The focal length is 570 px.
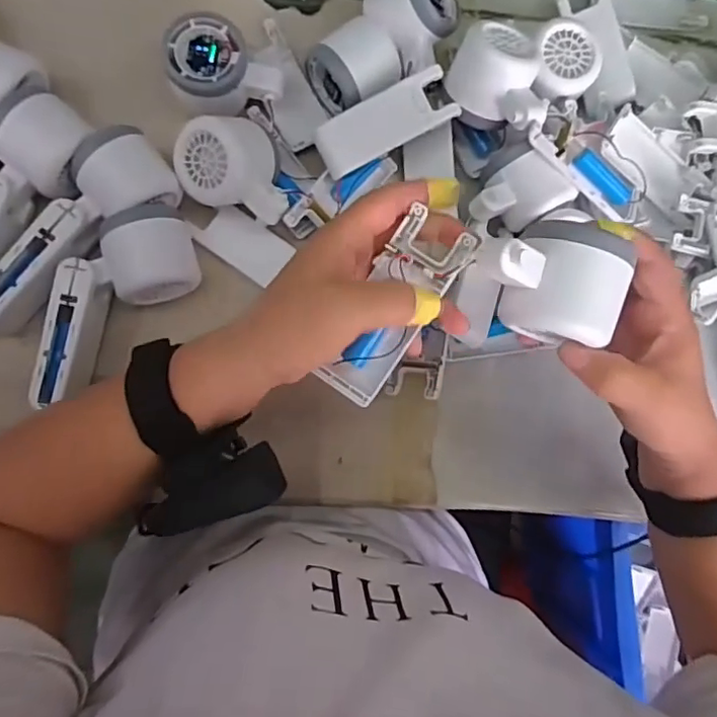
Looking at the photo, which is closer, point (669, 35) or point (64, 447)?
point (64, 447)

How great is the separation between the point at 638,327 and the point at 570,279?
0.062 meters

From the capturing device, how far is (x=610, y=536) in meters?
0.512

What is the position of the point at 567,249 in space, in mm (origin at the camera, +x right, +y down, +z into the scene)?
(101, -53, 279)

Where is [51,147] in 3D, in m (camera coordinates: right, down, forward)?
(-0.210, -0.144, 0.392)

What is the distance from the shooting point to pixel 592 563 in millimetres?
551

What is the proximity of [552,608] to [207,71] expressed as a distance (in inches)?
24.86

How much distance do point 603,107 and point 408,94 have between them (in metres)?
0.151

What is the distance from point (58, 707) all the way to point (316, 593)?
116 millimetres

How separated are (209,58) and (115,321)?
0.646ft

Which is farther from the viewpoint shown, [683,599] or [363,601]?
[683,599]

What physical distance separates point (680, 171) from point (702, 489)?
0.253 metres

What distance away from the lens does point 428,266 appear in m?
0.302

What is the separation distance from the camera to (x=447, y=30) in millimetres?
431

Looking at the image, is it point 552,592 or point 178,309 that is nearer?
point 178,309

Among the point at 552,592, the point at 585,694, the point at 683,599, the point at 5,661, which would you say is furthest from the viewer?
the point at 552,592

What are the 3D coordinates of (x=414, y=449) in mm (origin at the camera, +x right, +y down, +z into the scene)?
(43, 69, 439)

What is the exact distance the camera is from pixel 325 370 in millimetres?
313

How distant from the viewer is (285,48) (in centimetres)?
44.6

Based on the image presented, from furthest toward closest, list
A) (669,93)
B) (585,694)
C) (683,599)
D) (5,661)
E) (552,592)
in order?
(552,592) → (669,93) → (683,599) → (585,694) → (5,661)

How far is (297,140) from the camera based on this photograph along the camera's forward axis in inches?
17.55

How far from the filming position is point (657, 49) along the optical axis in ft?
1.529

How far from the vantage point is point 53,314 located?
38.2cm
